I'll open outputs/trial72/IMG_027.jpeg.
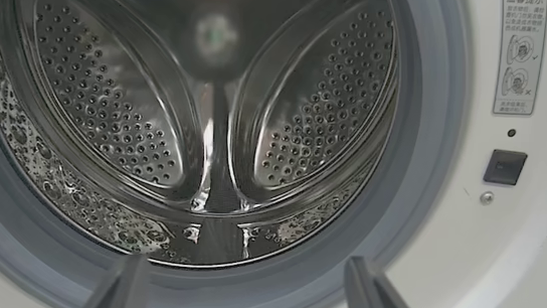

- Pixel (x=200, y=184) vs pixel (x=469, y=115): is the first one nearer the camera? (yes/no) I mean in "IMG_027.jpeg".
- No.
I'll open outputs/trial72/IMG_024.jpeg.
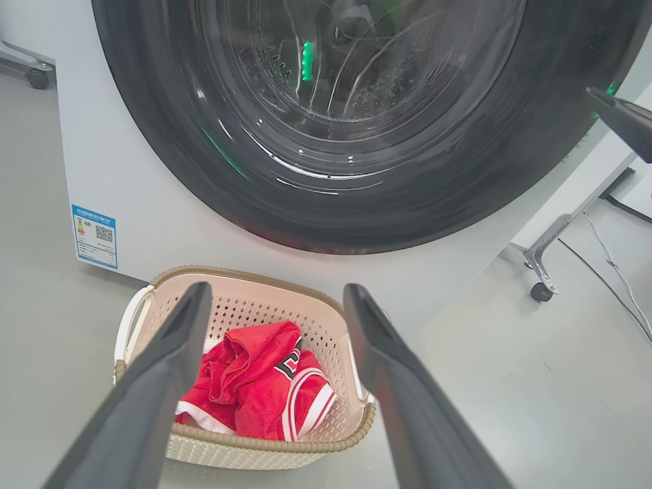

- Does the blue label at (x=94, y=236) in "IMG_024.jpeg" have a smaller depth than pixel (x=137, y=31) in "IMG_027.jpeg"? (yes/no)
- Yes.
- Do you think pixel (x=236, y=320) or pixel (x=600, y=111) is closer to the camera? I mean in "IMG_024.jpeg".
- Pixel (x=600, y=111).
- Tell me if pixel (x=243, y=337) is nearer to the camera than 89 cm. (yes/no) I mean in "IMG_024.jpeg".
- Yes.
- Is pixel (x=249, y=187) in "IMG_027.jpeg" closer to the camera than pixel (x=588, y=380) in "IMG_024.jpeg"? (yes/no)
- Yes.
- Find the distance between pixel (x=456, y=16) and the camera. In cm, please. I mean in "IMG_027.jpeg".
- 26.7 cm.
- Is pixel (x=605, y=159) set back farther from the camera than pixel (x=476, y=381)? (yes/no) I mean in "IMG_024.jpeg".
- Yes.
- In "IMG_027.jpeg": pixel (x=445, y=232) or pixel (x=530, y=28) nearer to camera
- Pixel (x=530, y=28).
